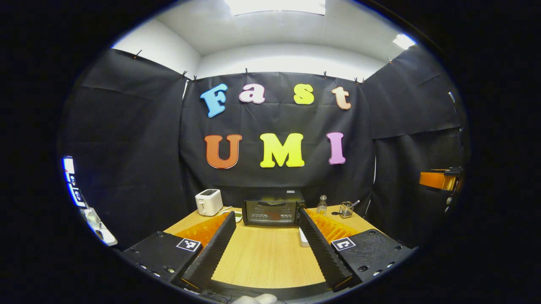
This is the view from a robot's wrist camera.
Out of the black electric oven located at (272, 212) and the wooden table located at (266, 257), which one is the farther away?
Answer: The black electric oven
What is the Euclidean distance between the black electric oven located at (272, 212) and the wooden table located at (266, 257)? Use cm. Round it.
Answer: 27 cm
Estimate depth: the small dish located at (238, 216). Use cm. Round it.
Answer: 72 cm
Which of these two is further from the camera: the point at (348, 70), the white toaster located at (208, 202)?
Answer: The point at (348, 70)
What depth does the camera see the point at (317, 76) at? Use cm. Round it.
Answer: 102 cm
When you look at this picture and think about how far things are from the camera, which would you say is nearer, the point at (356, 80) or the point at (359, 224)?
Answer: The point at (359, 224)
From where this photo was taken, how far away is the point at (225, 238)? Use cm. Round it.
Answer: 10 cm
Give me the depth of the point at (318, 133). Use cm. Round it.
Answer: 99 cm
